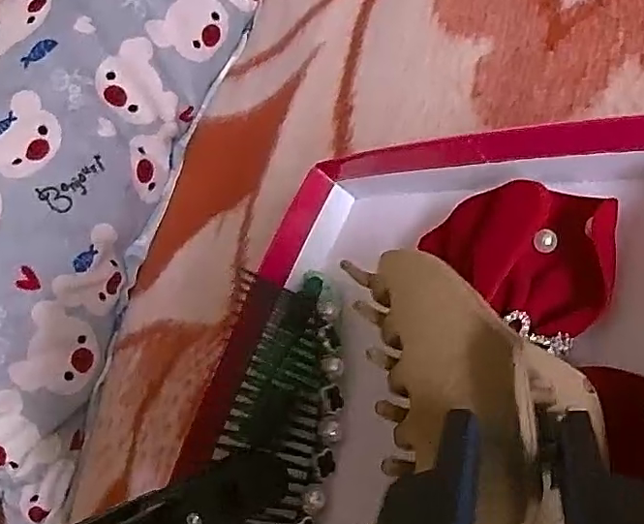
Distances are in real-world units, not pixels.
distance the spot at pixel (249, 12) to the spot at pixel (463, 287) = 17 inches
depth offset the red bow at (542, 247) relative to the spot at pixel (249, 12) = -13 inches
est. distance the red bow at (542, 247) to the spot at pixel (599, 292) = 1 inch
